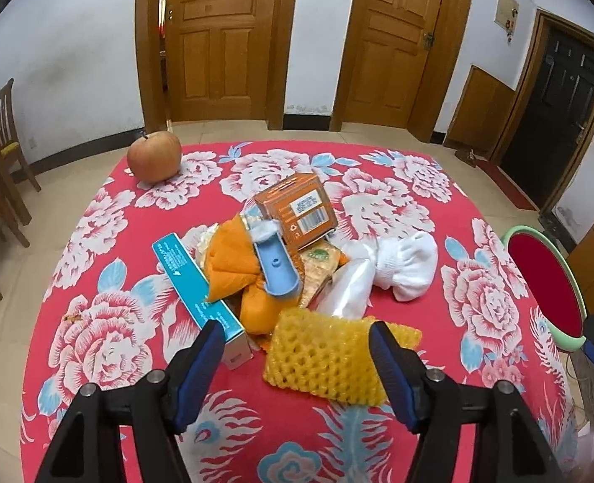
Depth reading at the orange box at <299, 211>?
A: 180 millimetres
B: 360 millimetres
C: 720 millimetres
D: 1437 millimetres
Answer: A: 180 millimetres
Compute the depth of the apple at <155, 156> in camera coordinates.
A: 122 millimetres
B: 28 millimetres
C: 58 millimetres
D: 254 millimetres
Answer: D: 254 millimetres
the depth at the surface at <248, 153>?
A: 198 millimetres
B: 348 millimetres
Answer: B: 348 millimetres
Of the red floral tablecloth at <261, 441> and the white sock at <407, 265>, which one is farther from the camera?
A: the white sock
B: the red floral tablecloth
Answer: A: the white sock
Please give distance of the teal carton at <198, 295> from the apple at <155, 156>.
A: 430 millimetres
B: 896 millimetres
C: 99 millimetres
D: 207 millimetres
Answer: D: 207 millimetres
